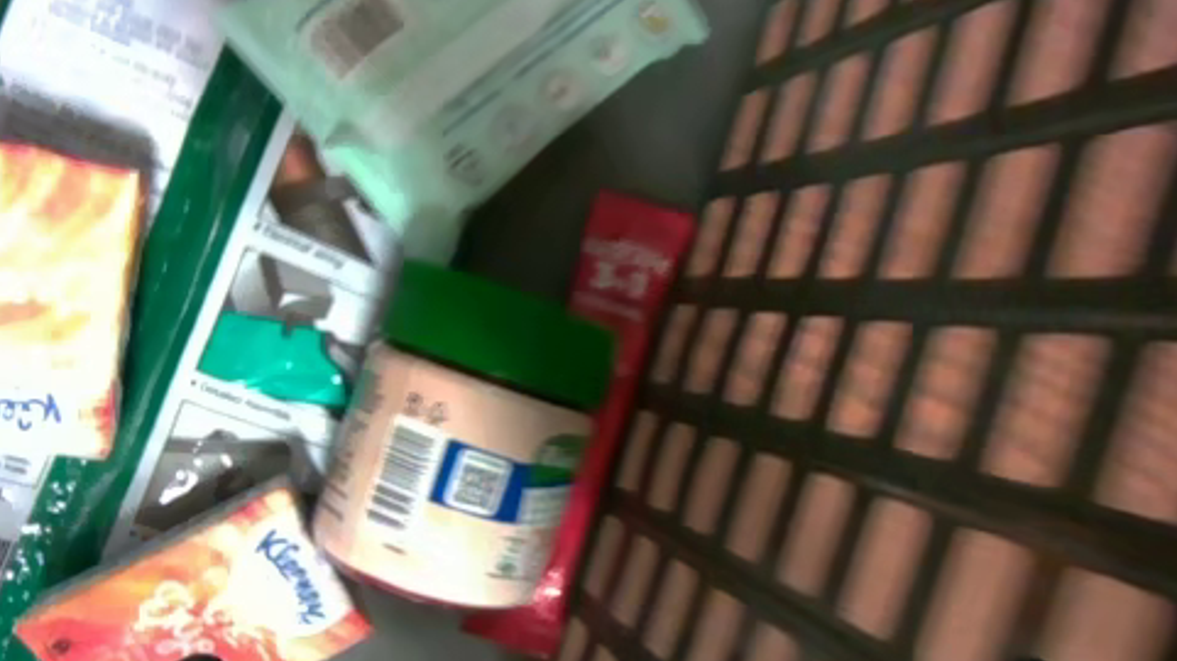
Question: The length of the green cap is what?
Answer: 6.1 cm

Question: Before I pick it up, is the green cap wider than 0.96 cm? Write 1 for yes and 0 for no.
Answer: 1

Question: Camera-wise, the red packet at column 639, row 233 or the green cap, which is closer?
Answer: the green cap

Question: How wide does the green-lidded jar measure?
Answer: 6.2 cm

